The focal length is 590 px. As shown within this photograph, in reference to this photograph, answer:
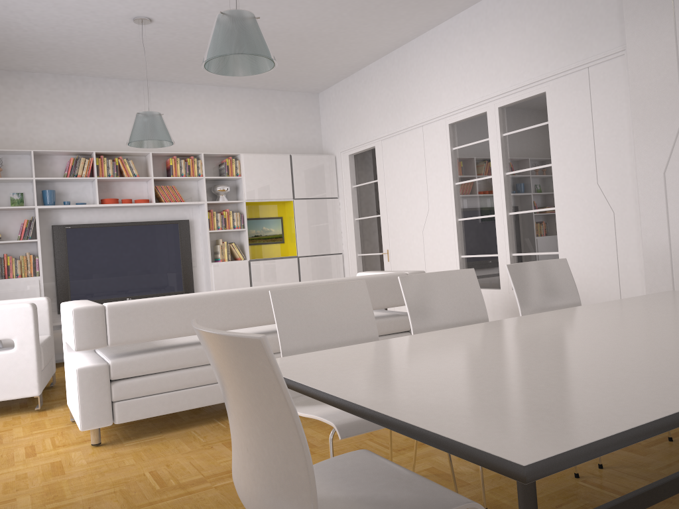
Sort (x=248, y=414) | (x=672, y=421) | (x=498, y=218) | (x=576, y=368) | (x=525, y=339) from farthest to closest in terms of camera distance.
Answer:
(x=498, y=218), (x=525, y=339), (x=576, y=368), (x=248, y=414), (x=672, y=421)

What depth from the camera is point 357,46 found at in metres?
7.12

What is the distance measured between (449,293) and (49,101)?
6.30 meters

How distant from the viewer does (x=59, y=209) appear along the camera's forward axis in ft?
23.4

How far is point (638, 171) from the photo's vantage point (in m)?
4.48

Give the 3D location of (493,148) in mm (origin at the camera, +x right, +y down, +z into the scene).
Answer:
(1566, -954, 5999)

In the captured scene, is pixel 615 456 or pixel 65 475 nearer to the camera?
pixel 615 456

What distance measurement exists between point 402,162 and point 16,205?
4.64 metres

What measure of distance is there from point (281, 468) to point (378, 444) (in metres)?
2.10

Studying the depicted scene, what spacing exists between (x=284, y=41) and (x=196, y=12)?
124cm

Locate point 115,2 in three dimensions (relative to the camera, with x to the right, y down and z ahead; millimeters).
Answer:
(-2070, -2213, 5422)

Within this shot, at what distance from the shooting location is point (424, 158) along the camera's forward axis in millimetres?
6966

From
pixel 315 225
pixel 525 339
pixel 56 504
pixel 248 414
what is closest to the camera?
pixel 248 414

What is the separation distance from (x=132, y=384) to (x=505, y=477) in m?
2.23

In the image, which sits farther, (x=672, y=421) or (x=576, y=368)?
(x=576, y=368)

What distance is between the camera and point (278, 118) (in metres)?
8.77

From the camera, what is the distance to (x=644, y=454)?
2772 millimetres

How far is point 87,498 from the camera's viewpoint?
2759 millimetres

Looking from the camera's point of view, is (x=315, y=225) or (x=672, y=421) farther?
(x=315, y=225)

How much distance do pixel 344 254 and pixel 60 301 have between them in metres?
3.85

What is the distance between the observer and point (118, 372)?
3.55 m

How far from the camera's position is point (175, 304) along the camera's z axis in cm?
373

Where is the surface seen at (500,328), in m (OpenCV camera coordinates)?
(0.63, 0.34, 2.29)
